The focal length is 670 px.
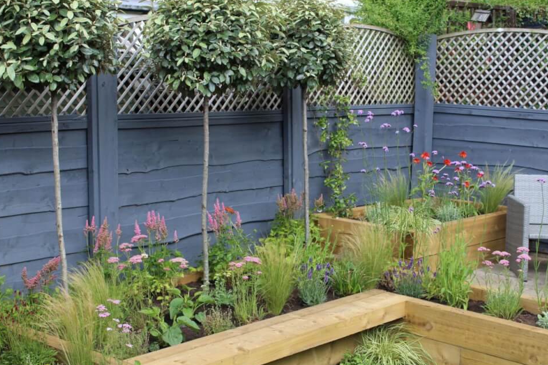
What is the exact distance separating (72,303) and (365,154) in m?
3.83

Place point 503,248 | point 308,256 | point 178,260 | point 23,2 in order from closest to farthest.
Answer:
point 23,2 < point 178,260 < point 308,256 < point 503,248

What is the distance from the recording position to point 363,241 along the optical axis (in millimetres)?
4829

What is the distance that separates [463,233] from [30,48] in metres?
3.59

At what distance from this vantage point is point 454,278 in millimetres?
4465

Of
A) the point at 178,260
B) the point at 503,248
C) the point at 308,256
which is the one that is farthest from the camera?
the point at 503,248

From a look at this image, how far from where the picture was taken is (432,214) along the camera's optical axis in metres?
6.13

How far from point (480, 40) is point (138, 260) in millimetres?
4693

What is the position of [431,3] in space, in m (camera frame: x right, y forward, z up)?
(1.62, 6.86, 1.84)

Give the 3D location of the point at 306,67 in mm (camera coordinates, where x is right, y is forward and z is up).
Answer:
(249, 5058, 873)

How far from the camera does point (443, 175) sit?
23.4 feet

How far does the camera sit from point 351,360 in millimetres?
4302

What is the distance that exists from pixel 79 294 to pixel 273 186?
2.38m

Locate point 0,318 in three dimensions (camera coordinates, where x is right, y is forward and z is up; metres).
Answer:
(-1.50, 3.66, -0.75)

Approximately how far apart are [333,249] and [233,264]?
1.52m

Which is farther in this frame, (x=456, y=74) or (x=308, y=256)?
(x=456, y=74)

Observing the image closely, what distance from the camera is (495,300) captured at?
13.9 feet

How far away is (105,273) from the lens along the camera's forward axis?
165 inches

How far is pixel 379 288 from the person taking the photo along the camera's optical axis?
192 inches

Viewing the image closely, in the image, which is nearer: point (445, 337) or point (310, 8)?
point (445, 337)

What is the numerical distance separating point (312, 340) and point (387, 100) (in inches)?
147

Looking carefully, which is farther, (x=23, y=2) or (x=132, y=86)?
(x=132, y=86)

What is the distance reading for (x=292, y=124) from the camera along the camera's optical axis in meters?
5.83
